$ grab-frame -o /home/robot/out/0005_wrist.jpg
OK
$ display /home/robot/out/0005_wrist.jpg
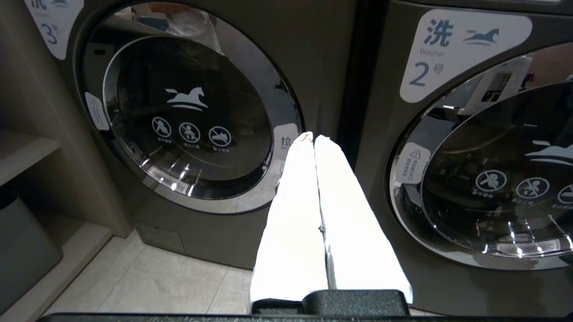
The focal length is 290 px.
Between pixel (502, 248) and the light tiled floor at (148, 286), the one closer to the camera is pixel (502, 248).
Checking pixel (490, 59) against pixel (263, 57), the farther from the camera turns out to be pixel (263, 57).
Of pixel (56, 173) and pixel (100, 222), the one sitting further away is pixel (100, 222).
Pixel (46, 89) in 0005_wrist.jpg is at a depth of 70.7 centimetres.
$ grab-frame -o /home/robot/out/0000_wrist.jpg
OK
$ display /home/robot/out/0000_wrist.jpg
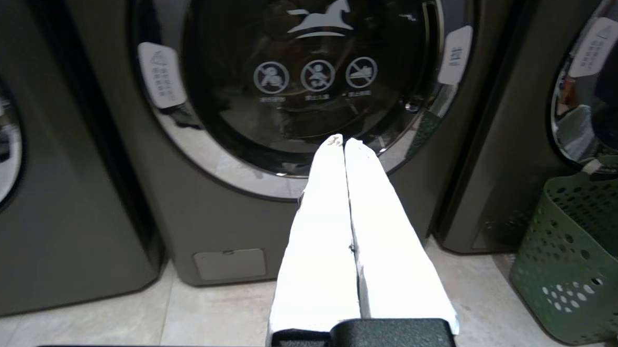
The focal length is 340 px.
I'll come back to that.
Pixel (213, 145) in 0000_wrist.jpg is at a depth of 58.7 centimetres.
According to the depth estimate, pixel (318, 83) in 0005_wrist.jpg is 54.8 centimetres from the camera.
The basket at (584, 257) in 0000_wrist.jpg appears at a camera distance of 64.4 centimetres.
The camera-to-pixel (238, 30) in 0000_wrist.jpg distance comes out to 49.2 centimetres.
